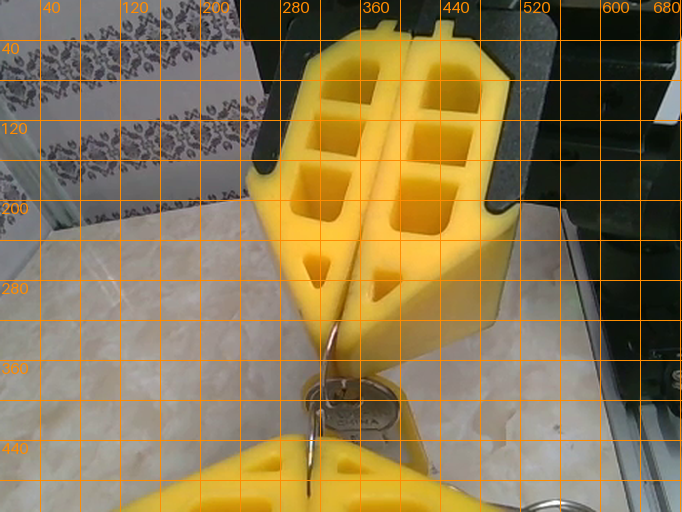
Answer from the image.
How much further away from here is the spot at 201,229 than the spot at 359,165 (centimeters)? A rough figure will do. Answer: 61cm
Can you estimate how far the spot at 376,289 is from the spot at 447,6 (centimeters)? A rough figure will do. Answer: 6cm
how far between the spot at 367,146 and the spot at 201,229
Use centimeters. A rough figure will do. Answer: 64cm
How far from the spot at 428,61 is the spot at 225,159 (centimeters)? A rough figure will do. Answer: 73cm
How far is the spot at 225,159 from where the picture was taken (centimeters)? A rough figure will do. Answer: 80cm
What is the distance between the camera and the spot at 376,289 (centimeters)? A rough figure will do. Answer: 10cm
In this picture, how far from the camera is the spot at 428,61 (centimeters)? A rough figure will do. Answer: 11cm
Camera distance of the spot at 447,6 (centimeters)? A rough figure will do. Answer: 11cm
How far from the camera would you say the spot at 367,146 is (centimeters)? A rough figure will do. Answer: 11cm
